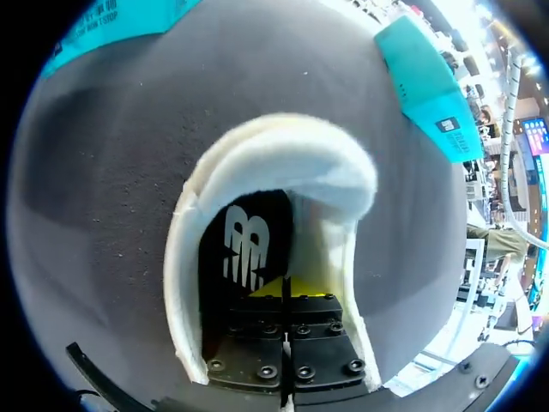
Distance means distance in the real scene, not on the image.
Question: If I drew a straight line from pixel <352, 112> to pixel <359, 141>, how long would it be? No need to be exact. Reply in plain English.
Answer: Estimated: 4 cm.

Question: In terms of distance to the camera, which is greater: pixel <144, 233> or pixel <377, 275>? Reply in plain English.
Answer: Pixel <377, 275>.

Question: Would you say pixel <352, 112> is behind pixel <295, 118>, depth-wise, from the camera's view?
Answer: yes

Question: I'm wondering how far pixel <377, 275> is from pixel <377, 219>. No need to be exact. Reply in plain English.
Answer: Straight line: 8 cm.

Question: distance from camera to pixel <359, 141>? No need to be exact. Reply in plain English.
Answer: 20 cm or so.

